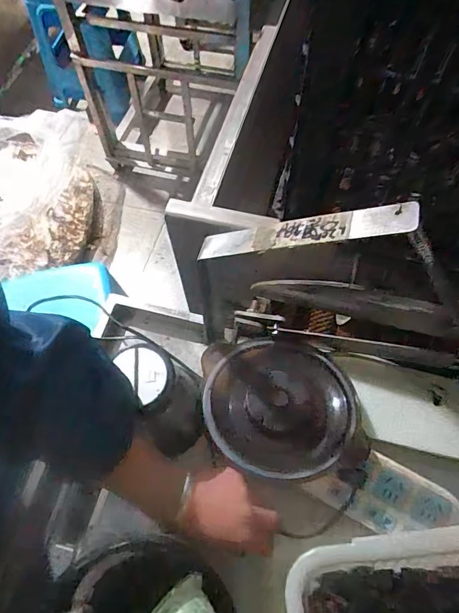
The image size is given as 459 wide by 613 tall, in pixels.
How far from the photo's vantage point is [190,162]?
160.3 cm

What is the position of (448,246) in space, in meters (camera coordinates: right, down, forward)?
(0.265, -0.072, 0.494)

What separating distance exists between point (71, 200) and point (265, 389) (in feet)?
4.140

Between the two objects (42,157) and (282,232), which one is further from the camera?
(42,157)

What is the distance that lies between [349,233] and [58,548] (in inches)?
17.37

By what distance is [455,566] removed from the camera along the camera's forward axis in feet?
1.312

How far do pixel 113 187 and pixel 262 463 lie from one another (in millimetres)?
1468

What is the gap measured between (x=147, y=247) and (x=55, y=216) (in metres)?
0.335

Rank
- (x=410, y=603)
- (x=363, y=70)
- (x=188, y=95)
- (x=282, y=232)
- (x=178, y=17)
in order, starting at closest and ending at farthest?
(x=282, y=232), (x=410, y=603), (x=363, y=70), (x=178, y=17), (x=188, y=95)

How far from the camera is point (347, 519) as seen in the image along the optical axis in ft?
1.453

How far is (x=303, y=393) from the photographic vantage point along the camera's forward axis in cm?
47.3

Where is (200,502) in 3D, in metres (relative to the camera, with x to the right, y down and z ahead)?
(-0.027, 0.188, 0.391)

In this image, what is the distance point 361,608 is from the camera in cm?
36.8

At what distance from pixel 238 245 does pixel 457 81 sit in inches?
9.32

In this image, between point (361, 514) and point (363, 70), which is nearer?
point (361, 514)

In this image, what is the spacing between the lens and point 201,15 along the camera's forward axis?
121.2 centimetres

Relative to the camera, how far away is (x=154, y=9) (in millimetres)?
1234

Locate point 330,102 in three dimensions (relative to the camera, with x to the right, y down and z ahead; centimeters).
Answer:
(15.2, -30.7, 61.5)

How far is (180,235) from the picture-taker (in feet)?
2.233

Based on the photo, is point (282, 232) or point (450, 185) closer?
point (282, 232)

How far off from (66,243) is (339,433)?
4.190 feet

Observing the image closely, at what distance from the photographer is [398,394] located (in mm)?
519

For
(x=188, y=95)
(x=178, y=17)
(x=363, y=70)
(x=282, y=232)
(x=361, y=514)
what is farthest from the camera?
(x=188, y=95)
